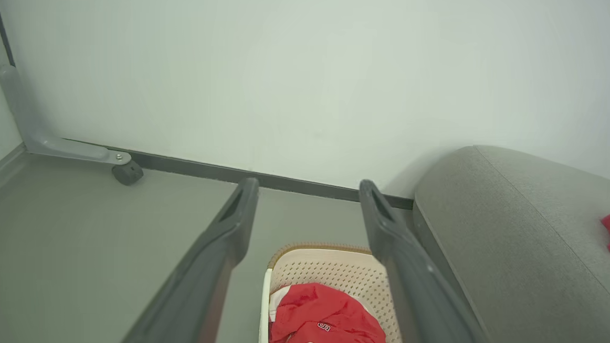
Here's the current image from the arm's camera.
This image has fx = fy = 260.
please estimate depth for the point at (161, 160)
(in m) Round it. 0.66m
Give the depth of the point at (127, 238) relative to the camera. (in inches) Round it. 20in
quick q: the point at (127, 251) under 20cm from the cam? No
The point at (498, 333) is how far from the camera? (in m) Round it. 0.44m
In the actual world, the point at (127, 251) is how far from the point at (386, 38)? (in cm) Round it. 67cm
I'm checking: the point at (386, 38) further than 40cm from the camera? Yes
